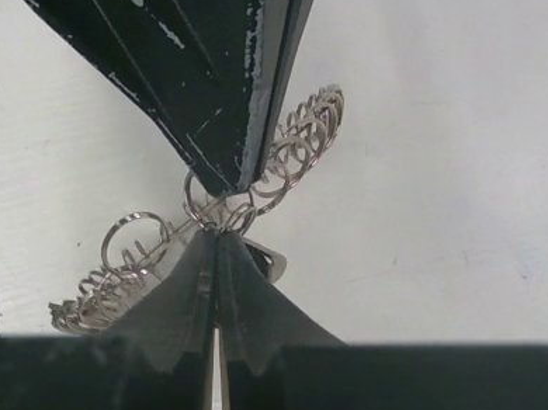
Input: Distance between the spot at (238, 98) and the spot at (388, 10) please
Measure in centimetres. Answer in a sentence.
Output: The spot at (388, 10) lies at a distance from the spot at (238, 98) of about 25.6 centimetres.
Input: Say the depth of the spot at (388, 10). Measure in centimetres. Answer in a sentence.
Output: The spot at (388, 10) has a depth from the camera of 34.6 centimetres.
Input: The spot at (248, 233) vs the spot at (238, 98), which is nearer the lens? Answer in a sentence.
Output: Between the spot at (248, 233) and the spot at (238, 98), the one more in the foreground is the spot at (238, 98).
Input: Could you estimate how far the spot at (544, 146) is from the camera? Measure in centimetres. Answer in a sentence.
Output: The distance between the lens and the spot at (544, 146) is 35.3 centimetres.
Input: The spot at (349, 87) is how far from the camera? Measure in centimetres. Answer in a sentence.
Output: The estimated depth of the spot at (349, 87) from the camera is 33.5 centimetres.
